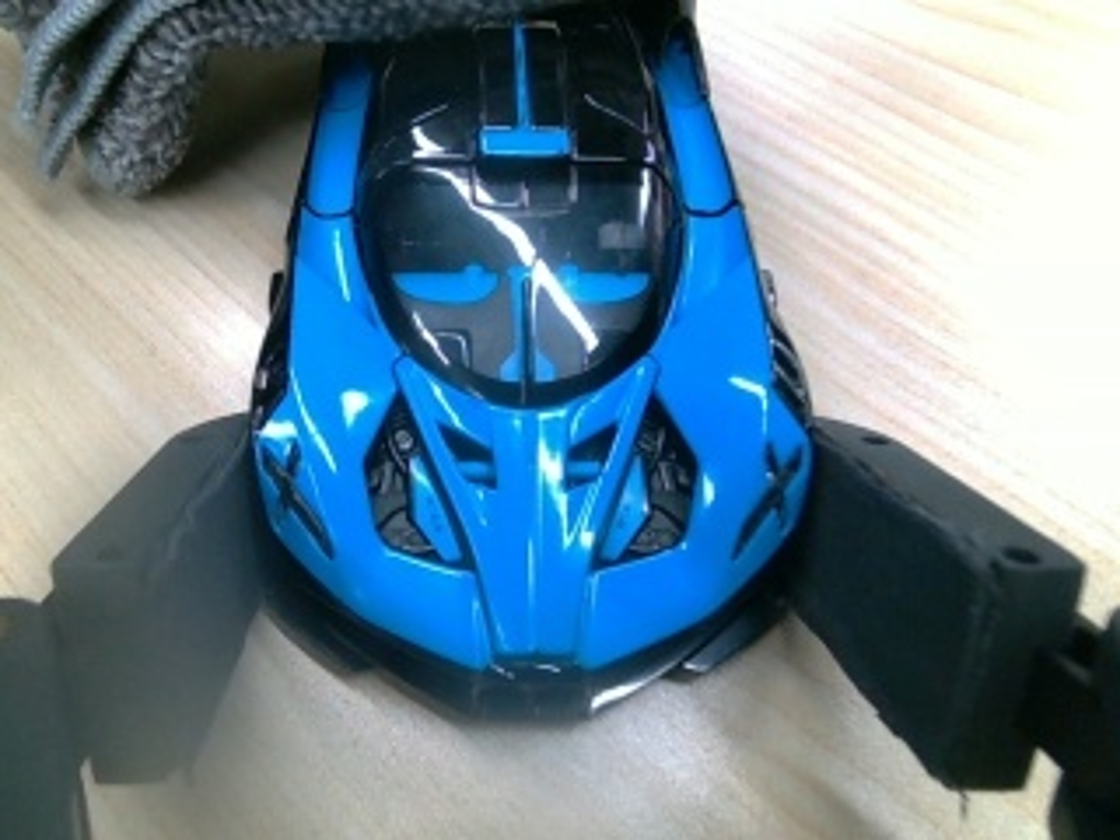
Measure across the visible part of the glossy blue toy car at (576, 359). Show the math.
True size: about 6.6 cm
Endpoints: (255, 399), (783, 335)
Apparent size = sqrt((783 - 255)^2 + (399 - 335)^2) = 532 px
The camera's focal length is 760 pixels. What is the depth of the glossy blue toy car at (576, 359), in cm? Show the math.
Distance from the camera = focal length * true size / apparent size = 760 * 6.6 / 532 = 9.4 cm
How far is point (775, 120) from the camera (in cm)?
15.0
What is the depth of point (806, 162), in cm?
14.4
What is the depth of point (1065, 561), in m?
0.060
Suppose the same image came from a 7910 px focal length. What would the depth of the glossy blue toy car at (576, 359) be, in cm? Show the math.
Distance from the camera = focal length * true size / apparent size = 7910 * 6.6 / 532 = 98.1 cm
